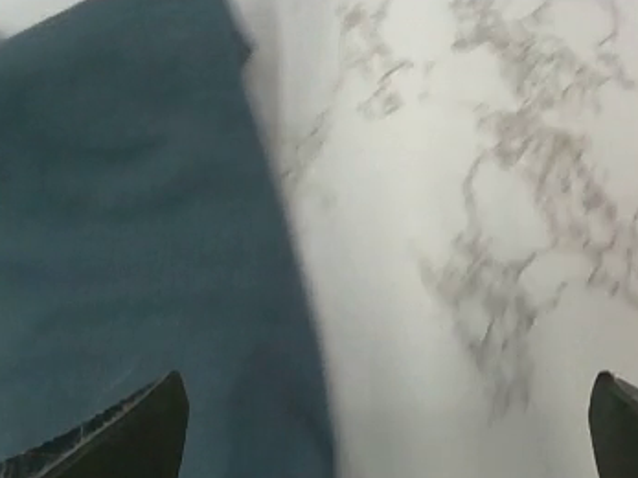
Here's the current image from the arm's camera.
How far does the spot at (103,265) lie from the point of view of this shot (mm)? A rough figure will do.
200 millimeters
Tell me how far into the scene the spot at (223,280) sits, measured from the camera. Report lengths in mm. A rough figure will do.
197 millimeters
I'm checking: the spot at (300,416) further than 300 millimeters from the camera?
nope
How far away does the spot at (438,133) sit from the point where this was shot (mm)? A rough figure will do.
217 millimeters
